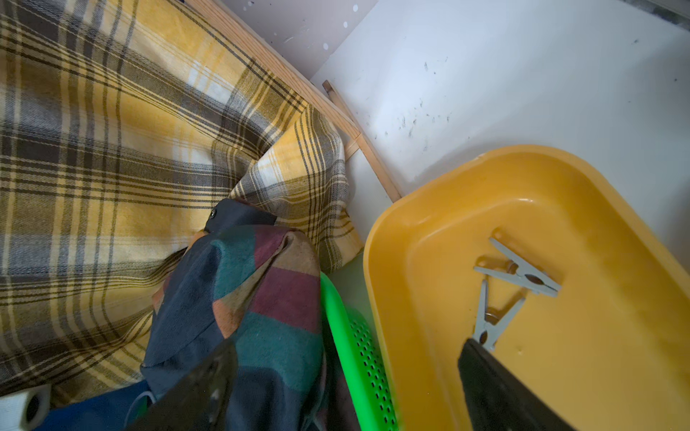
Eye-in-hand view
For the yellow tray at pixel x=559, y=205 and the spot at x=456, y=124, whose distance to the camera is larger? The more distant is the spot at x=456, y=124.
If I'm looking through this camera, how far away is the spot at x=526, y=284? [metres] Close to 0.184m.
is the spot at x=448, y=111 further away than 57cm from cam No
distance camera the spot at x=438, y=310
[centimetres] Approximately 22.4cm.
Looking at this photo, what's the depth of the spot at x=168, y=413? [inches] The depth is 2.5in.
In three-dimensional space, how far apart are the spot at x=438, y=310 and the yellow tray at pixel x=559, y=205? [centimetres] About 12.6cm apart.
